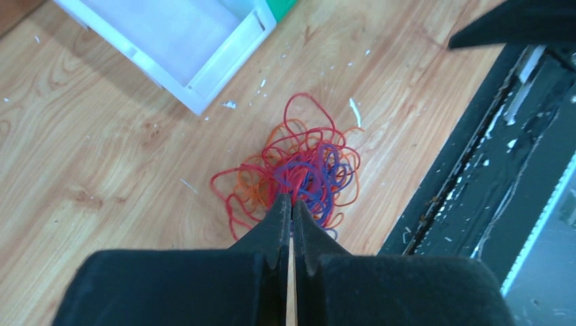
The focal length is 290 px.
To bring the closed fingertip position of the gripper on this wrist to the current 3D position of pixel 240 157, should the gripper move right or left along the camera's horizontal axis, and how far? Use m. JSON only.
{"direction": "left", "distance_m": 0.054}

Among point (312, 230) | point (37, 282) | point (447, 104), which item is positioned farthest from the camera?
point (447, 104)

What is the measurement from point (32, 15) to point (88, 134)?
12.4 cm

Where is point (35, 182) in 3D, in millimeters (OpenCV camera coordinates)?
(-245, 16, 276)

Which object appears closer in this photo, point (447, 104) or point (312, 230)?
point (312, 230)

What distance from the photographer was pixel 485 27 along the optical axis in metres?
0.153

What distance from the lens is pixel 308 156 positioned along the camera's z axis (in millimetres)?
302

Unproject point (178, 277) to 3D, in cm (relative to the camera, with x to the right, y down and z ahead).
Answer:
(-1.3, 1.2, 3.2)

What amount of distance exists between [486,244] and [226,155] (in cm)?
32.2

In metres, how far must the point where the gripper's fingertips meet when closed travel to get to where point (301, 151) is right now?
0.168

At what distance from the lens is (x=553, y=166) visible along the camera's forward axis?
1.200ft

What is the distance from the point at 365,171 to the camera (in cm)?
32.9

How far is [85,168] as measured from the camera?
0.930 feet

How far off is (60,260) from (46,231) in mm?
31

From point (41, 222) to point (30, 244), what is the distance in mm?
22

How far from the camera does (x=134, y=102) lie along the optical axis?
0.959 feet

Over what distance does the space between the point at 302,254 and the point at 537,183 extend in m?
0.416

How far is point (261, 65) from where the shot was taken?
314 mm

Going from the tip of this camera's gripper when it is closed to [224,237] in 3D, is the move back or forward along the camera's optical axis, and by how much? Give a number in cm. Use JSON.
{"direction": "forward", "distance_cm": 15.4}

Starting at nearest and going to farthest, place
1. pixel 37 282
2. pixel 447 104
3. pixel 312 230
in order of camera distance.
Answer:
pixel 312 230 → pixel 37 282 → pixel 447 104

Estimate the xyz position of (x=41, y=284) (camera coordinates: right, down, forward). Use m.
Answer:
(-0.239, 0.112, 0.274)

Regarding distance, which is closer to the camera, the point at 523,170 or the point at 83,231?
the point at 83,231

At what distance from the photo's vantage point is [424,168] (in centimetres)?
34.1

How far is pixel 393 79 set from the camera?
0.338 m

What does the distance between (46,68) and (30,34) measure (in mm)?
34

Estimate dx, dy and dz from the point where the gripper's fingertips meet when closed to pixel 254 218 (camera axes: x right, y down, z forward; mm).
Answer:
(-40, 36, 158)

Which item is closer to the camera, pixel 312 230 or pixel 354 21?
pixel 312 230
